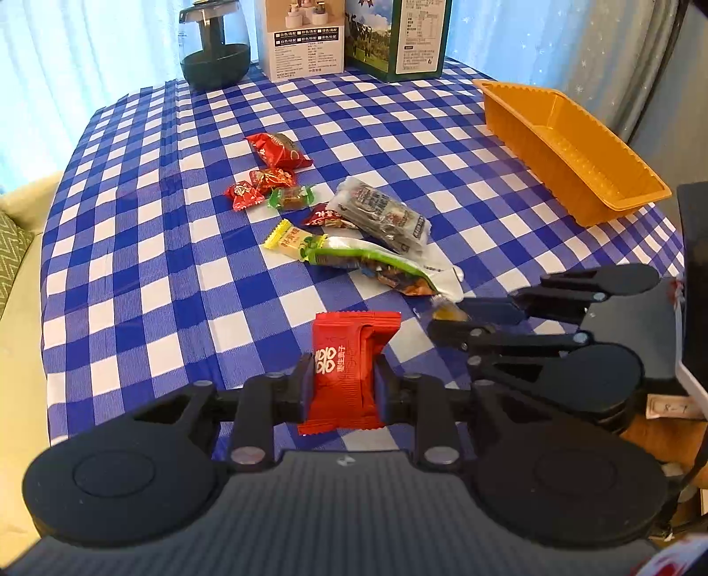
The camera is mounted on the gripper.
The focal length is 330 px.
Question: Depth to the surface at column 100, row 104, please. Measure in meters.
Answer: 0.641 m.

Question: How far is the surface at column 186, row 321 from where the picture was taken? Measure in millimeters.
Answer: 225 mm.

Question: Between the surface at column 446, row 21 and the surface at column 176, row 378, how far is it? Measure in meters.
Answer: 0.628 m.

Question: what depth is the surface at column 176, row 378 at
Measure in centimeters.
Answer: 19.9 cm.

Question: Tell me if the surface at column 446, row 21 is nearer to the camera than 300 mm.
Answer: No.

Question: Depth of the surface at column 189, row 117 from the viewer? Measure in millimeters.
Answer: 408 mm.

